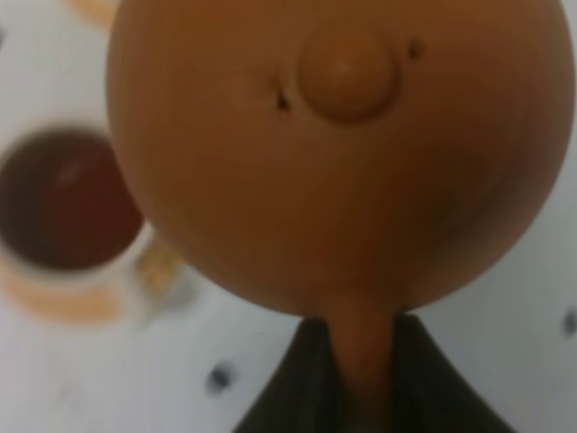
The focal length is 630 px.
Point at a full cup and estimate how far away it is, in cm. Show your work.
Pixel: (63, 198)
Edge pixels: (14, 140), (116, 316)
Size in the image = sqrt((116 - 14)^2 + (316 - 140)^2) = 203 px
Actual size ≈ 7.3 cm
Depth = focal length * actual size / size in the image = 630 * 7.3 / 203 = 22.7 cm
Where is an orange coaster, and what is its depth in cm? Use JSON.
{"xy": [59, 297], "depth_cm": 22.6}
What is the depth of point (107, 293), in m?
0.229
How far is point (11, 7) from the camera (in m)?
0.240
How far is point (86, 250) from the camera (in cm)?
22.6
